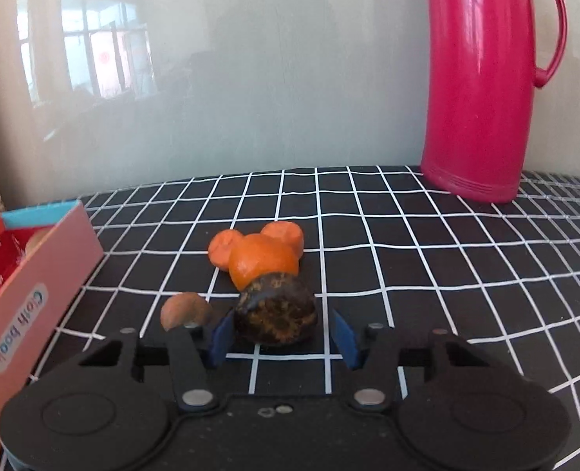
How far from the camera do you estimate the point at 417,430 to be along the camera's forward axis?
0.042 m

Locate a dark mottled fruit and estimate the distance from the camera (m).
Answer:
[277,314], 0.141 m

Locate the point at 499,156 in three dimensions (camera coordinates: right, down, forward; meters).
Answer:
(0.224, -0.087, 0.244)

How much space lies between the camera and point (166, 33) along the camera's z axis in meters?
0.288

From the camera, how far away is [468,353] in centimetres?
7.1

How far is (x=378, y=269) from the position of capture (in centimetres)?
20.0

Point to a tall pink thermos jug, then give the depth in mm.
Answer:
(483, 88), 218 mm

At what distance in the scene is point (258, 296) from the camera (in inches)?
5.57

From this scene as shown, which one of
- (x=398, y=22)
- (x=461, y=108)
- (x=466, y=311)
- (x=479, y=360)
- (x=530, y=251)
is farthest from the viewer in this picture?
(x=398, y=22)

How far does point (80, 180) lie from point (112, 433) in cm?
51.4

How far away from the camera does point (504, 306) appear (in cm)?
15.7

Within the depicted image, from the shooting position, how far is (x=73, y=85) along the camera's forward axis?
0.314 m

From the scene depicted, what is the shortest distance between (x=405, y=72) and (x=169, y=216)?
1.097 ft

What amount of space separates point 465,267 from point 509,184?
0.157 m

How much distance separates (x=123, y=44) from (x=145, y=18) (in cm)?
4.9

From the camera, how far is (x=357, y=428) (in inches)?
1.82

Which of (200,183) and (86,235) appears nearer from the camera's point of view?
(86,235)

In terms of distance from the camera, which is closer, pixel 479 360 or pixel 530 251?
pixel 479 360

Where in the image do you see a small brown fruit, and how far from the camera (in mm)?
(186,309), 138 mm

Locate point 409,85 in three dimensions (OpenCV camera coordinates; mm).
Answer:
(155, -196, 320)
